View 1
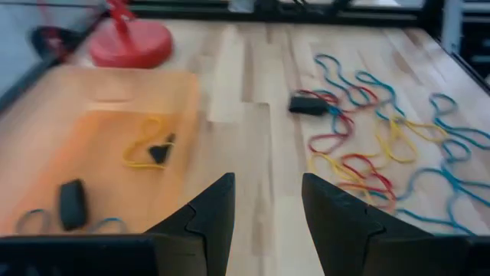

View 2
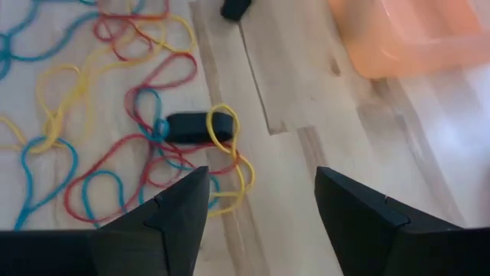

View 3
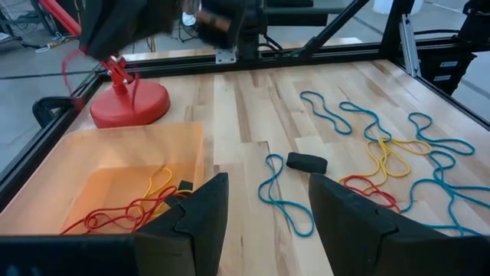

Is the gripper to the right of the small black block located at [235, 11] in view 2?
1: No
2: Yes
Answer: 2
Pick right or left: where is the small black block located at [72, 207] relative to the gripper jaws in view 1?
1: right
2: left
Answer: 2
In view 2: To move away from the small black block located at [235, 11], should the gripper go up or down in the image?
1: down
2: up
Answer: 1
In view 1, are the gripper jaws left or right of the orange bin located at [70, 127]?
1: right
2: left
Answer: 1
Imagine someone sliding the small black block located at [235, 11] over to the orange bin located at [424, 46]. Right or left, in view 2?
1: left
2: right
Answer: 2
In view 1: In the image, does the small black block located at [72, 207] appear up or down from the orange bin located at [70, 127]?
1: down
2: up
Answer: 1
